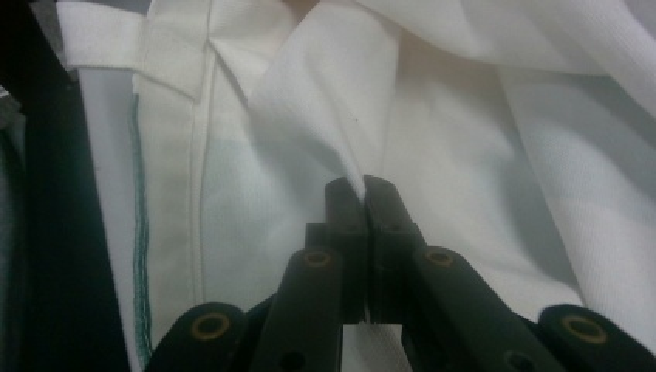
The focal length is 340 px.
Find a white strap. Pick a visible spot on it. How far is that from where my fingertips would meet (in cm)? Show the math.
Where the fingertips would meet: pixel (353, 211), depth ≈ 11.2 cm
White strap: pixel (112, 39), depth ≈ 18.8 cm
Forward = object depth - fingertip depth = 18.8 - 11.2 = 7.6 cm
Right of the fingertips ≈ -13.0 cm
Down from the fingertips ≈ -9.2 cm
Straight-line distance = √(forward² + right² + down²) = √(7.6² + (-13.0)² + (-9.2)²) = 17.6 cm
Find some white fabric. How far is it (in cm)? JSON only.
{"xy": [477, 99], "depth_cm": 17.7}
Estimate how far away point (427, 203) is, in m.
0.162
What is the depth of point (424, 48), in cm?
18.0
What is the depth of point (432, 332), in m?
0.061
